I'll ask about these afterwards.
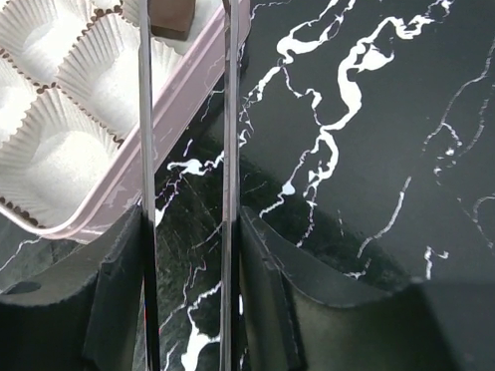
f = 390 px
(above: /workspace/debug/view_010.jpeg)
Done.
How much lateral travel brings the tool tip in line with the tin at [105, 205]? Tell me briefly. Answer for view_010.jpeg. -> 4.1 cm to the left, roughly.
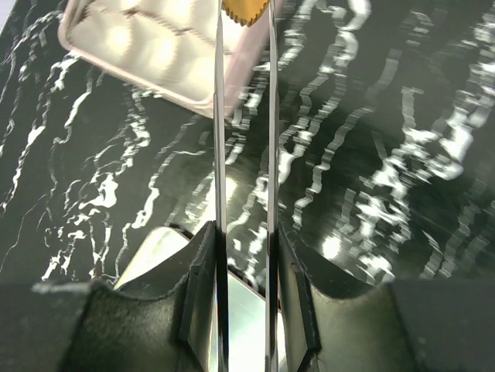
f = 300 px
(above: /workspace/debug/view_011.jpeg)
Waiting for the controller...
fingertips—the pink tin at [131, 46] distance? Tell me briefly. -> Estimated at 25.8 cm.
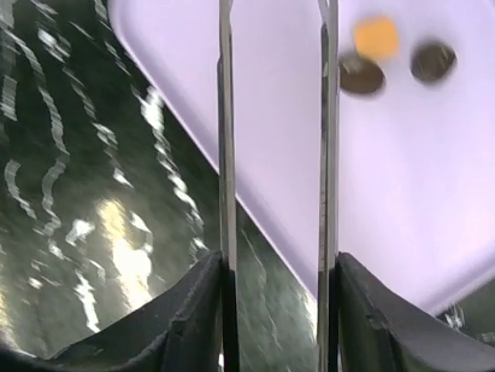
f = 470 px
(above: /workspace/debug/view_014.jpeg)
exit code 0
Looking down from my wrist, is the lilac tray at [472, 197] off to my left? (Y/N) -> N
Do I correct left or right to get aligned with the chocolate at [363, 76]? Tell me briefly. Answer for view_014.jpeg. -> That's right.
